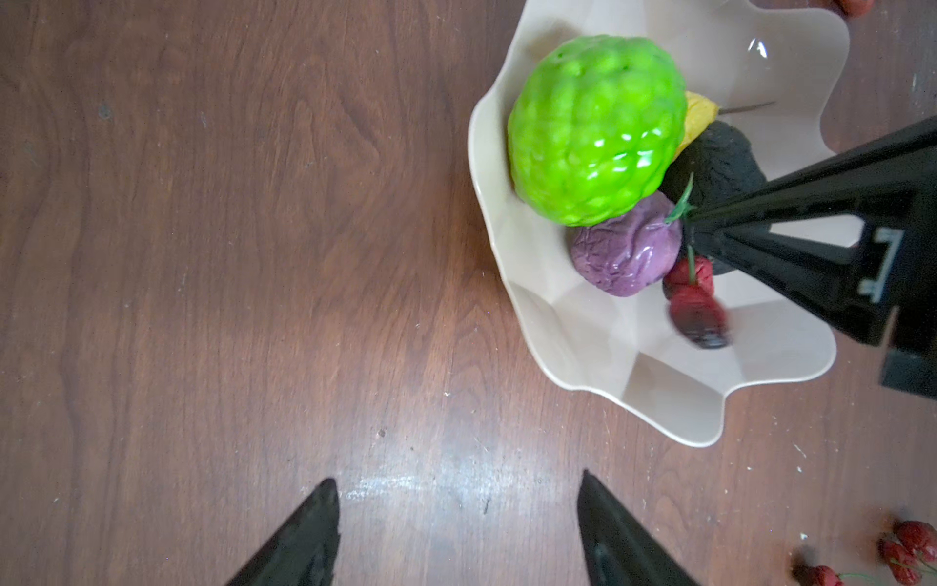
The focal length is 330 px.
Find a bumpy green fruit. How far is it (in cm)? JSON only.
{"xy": [600, 108], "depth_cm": 12.8}
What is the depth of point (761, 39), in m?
0.192
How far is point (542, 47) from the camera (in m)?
0.162
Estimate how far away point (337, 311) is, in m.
0.187
